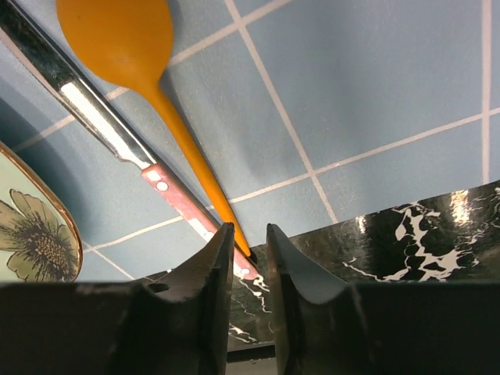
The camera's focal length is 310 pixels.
Relative to my fingers, the pale green flower-printed plate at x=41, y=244 is on my left.
Distance from the claw tips to the spoon is estimated at 9.6 cm.
For the fingertips to be even with the pale green flower-printed plate, the arm must advance 2.1 cm.
